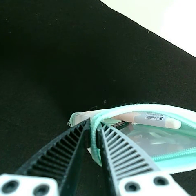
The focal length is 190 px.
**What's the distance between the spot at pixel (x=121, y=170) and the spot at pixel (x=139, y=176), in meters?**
0.011 m

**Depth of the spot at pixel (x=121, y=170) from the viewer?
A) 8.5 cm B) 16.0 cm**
A

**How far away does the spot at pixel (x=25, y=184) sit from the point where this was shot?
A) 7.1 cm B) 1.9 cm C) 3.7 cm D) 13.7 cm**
A

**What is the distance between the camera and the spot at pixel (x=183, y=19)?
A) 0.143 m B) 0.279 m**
B

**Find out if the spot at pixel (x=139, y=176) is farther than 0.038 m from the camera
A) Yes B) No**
A

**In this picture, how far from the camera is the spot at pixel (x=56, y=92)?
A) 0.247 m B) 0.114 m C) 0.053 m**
A

